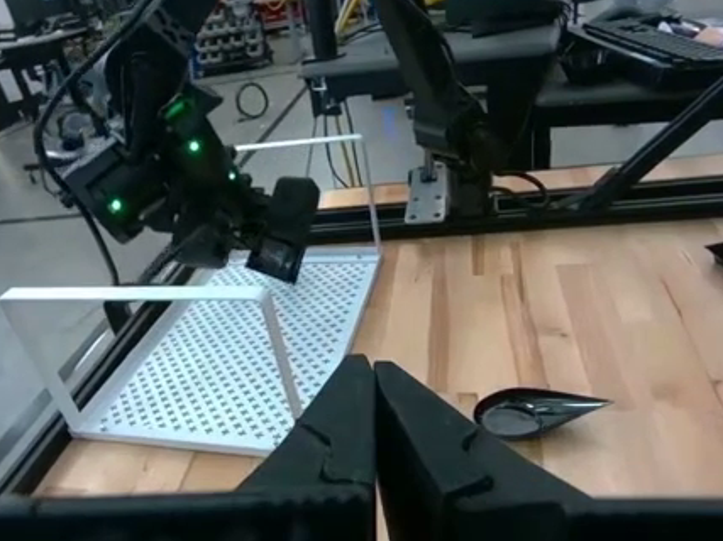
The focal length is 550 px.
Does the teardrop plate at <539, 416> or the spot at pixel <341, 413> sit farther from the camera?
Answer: the teardrop plate at <539, 416>
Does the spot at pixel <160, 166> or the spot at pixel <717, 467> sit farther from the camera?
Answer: the spot at pixel <160, 166>
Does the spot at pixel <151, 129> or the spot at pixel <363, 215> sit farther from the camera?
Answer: the spot at pixel <363, 215>
